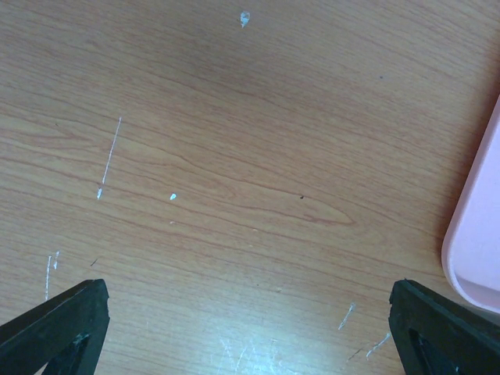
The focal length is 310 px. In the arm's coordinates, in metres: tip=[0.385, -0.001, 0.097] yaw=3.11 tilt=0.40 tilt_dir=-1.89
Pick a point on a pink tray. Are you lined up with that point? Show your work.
Pink tray: at (471, 245)
Spot straight below the gripper: (232, 240)
Error right in the picture ≈ 0.151 m
Error up in the picture ≈ -0.006 m
Picture right, in the arm's axes = (cos(yaw), sin(yaw)) = (cos(3.11), sin(3.11)) = (-1.000, 0.032)
Picture up, in the arm's axes = (-sin(yaw), cos(yaw)) = (-0.032, -1.000)
Move = error right × picture right + error up × picture up = 0.151 × (-1.000, 0.032) + (-0.006) × (-0.032, -1.000) = (-0.151, 0.011) m
Goal = tip + move = (0.385, -0.001) + (-0.151, 0.011) = (0.234, 0.010) m
Length of the move = √((-0.151)² + 0.011²) = 0.151 m
Lined up (within 0.02 m)? 0.151 ≥ 0.02, so no
